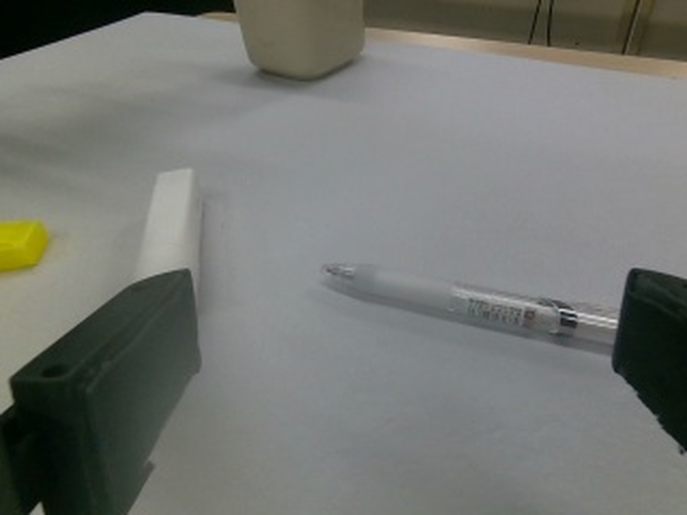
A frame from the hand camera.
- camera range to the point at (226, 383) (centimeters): 16
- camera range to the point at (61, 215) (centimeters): 25
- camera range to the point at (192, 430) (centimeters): 15
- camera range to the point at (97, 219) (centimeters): 24
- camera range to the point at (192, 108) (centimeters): 34
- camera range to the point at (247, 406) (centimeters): 15
